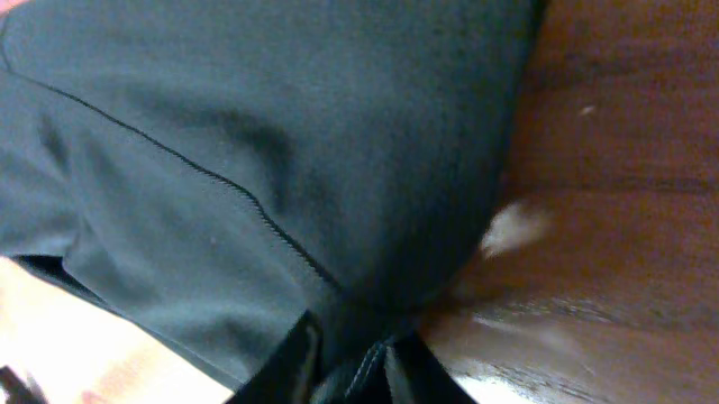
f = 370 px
### camera to the surface at (27, 19) distance pls
Answer in a sentence.
From the viewpoint of this photo, the surface at (27, 19) is 14.5 centimeters away.

### From where the camera sits, does the surface at (130, 79) lie nearer than the surface at (393, 358)? True or false?
false

### The surface at (393, 358) is how far from the surface at (138, 40)? Answer in a sentence.
The direct distance between the surface at (138, 40) and the surface at (393, 358) works out to 11.6 centimeters.

